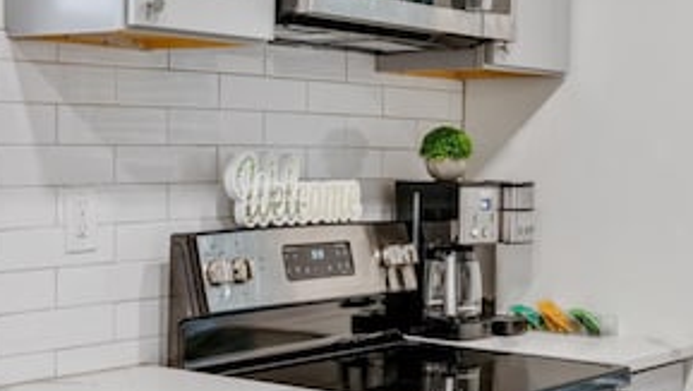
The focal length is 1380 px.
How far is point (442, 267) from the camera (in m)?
3.256
